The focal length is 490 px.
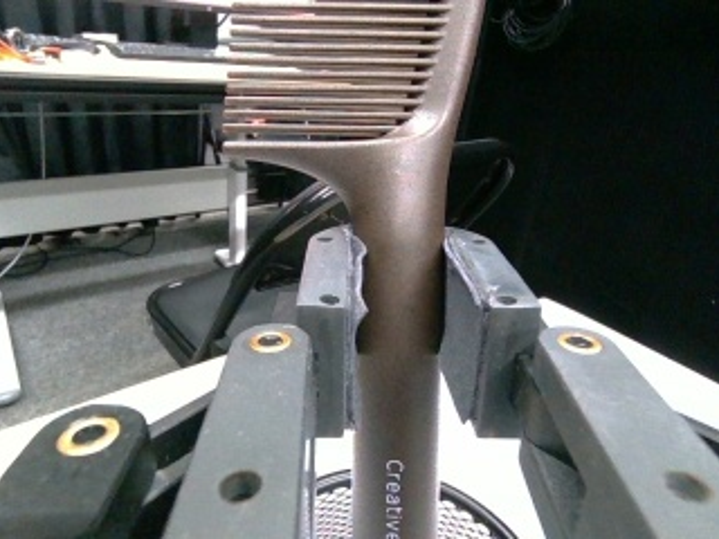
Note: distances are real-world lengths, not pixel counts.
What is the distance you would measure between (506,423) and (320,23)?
0.08 m

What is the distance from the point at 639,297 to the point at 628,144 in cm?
33.7

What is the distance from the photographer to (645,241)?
3.423 feet

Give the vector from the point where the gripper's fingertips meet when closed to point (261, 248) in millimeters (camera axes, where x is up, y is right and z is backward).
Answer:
(23, -105, -361)

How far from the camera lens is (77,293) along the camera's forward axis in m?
1.56

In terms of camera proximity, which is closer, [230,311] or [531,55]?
[230,311]

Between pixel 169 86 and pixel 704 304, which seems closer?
pixel 169 86

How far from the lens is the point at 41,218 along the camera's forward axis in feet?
4.41

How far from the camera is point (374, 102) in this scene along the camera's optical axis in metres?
0.10

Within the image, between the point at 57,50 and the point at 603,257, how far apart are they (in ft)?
4.04

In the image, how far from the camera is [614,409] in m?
0.06

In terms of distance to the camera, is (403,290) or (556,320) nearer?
(403,290)

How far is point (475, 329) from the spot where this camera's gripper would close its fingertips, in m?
0.03

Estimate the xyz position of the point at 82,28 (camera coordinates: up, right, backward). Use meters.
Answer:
(0.778, -0.893, -1.567)

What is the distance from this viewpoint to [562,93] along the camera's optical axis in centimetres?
117.9

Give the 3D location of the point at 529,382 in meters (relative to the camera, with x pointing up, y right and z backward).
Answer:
(-0.018, 0.027, -0.077)

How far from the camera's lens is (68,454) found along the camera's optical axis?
0.186 feet

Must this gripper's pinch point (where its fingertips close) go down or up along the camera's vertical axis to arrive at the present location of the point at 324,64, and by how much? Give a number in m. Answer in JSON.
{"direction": "up", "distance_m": 0.043}

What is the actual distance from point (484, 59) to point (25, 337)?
1491mm

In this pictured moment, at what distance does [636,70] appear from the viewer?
1.02m

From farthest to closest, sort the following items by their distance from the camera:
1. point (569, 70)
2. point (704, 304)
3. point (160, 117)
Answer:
point (160, 117) → point (569, 70) → point (704, 304)

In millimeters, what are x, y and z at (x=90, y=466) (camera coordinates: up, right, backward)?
(-22, -30, -55)

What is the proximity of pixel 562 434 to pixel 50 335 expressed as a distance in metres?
1.58

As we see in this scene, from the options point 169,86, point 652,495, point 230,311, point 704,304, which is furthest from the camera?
point 704,304

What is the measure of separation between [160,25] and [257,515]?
1987 millimetres

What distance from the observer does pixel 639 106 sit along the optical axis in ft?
3.37

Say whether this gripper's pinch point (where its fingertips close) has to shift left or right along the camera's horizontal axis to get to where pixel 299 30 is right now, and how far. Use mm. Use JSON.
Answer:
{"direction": "left", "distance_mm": 23}
